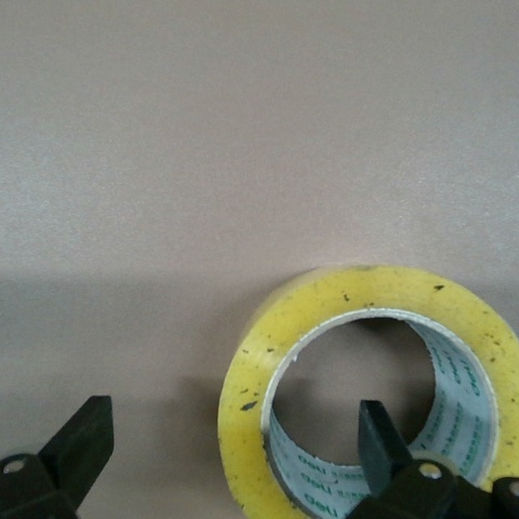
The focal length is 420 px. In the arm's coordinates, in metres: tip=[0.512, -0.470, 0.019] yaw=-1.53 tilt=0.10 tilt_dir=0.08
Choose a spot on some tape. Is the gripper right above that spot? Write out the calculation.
Tape: pixel (483, 424)
Spot straight below the gripper: (236, 422)
Offset right in the picture ≈ 0.087 m
Offset up in the picture ≈ 0.004 m
Picture right, in the arm's axes = (cos(yaw), sin(yaw)) = (cos(-1.53), sin(-1.53)) = (0.041, -0.999)
Picture up, in the arm's axes = (-sin(yaw), cos(yaw)) = (0.999, 0.041)
Move = offset right · picture right + offset up · picture up = 0.087 · (0.041, -0.999) + 0.004 · (0.999, 0.041) = (0.008, -0.087) m
Target = tip + move = (0.512, -0.470) + (0.008, -0.087) = (0.520, -0.557) m
Length of the move = √(0.008² + (-0.087)²) = 0.087 m
Lined up (within 0.02 m)? 0.087 ≥ 0.02, so no
